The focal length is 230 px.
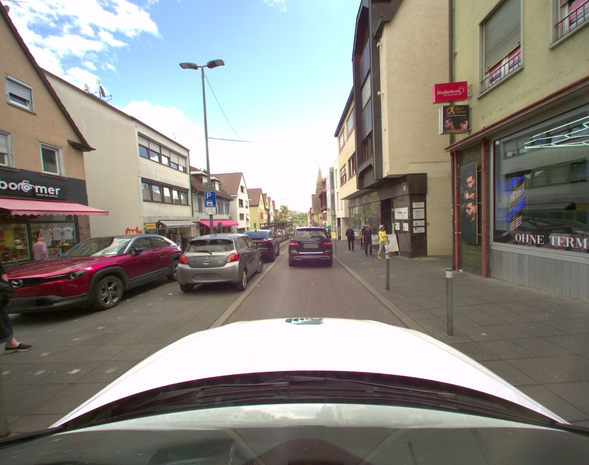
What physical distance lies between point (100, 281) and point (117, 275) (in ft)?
1.42

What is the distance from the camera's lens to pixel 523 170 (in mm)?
6466

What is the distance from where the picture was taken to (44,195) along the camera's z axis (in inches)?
443

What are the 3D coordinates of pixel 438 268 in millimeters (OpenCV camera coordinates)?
(4706, 1158, 7434)

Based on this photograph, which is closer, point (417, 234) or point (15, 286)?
point (15, 286)

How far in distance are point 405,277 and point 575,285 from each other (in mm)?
3218

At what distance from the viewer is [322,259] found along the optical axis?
10.2 metres

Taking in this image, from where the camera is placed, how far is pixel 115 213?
18.1 meters

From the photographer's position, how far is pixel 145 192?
63.4ft

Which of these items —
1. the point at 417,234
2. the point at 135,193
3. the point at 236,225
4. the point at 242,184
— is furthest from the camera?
the point at 242,184

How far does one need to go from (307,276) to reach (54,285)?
5.76 meters

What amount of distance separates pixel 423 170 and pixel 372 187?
4.28 meters

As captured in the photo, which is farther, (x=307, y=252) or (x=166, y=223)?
(x=166, y=223)

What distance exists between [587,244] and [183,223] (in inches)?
889

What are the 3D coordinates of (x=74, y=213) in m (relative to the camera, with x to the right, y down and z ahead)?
(-10.11, -0.86, 10.98)

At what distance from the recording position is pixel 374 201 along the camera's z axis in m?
14.6

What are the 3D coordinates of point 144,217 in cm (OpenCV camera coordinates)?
(-1154, -114, 1818)

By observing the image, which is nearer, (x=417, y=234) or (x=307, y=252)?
(x=307, y=252)

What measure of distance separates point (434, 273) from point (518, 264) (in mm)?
2045

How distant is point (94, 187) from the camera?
18016 millimetres

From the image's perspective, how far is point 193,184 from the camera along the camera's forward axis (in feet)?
87.5

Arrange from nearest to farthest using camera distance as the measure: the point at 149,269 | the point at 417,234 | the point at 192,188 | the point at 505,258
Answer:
the point at 505,258 → the point at 149,269 → the point at 417,234 → the point at 192,188

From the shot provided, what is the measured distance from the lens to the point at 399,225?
11230mm
